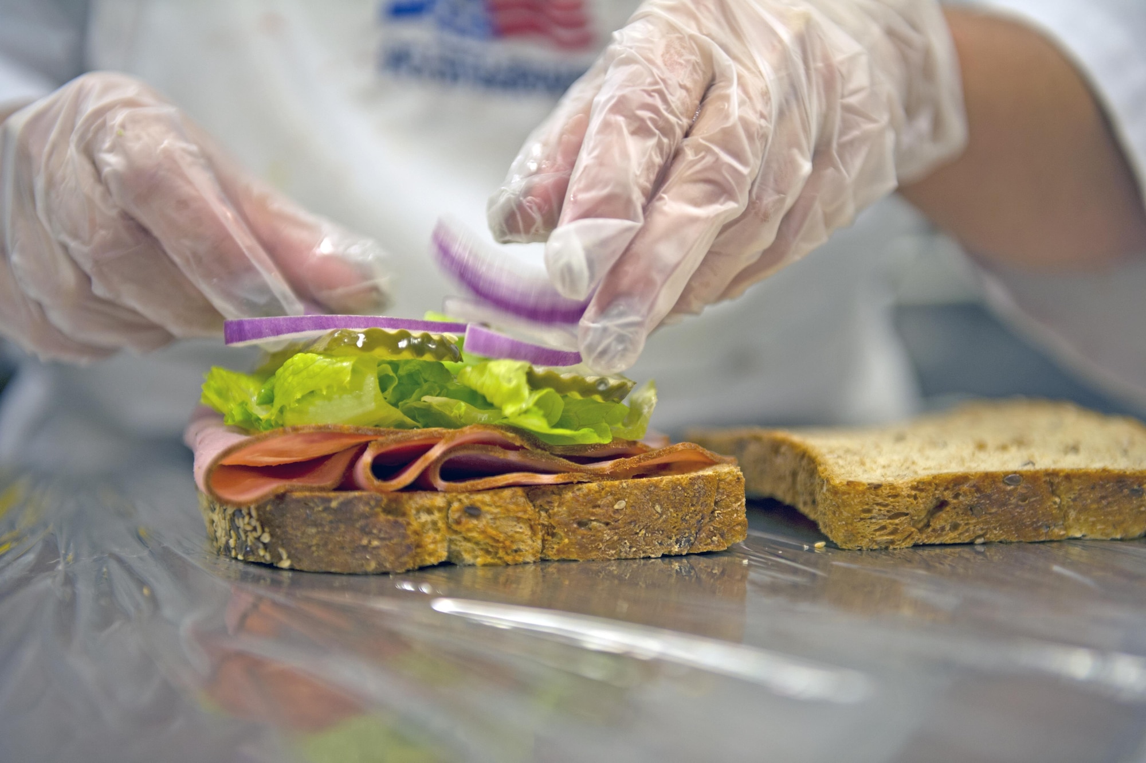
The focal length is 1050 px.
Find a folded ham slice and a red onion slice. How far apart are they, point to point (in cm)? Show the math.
Folded ham slice: pixel (409, 458), depth ≈ 22.9 cm
Red onion slice: pixel (318, 327), depth ≈ 23.4 cm
Offset in the image plane ≈ 3.6 cm
Depth offset = 23.4 - 22.9 = 0.5 cm
Straight-line distance = √(offset in the image plane² + depth offset²) = √(3.6² + 0.5²) = 3.6 cm
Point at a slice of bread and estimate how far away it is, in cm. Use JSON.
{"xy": [483, 524], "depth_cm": 22.3}
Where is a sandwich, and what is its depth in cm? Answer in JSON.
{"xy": [442, 454], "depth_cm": 21.9}
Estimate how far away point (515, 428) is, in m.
0.229
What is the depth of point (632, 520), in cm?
22.8
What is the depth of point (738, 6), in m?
0.248
